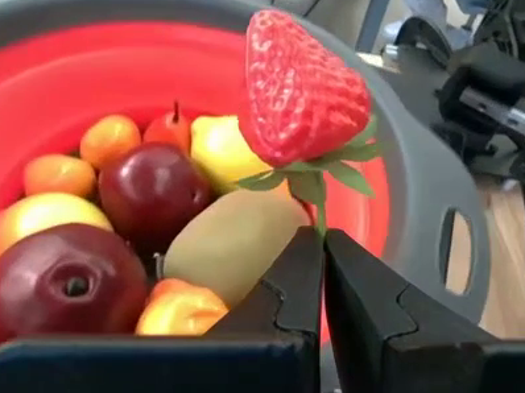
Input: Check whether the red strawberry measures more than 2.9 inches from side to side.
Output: No.
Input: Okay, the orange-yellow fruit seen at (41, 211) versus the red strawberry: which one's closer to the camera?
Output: red strawberry
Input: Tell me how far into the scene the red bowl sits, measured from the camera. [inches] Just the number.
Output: 7.0
